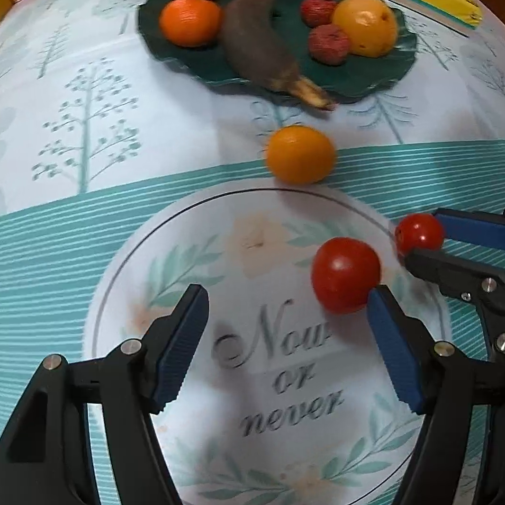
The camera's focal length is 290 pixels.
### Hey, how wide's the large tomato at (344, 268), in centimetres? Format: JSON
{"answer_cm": 3.2}

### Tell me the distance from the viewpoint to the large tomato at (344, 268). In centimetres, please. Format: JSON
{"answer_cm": 11.9}

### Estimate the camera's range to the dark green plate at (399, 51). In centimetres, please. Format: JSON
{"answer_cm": 20.3}

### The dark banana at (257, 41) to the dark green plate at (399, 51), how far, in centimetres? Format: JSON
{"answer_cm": 13.6}

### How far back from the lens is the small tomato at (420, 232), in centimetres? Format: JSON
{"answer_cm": 13.5}

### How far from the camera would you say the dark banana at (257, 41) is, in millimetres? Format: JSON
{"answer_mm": 139}

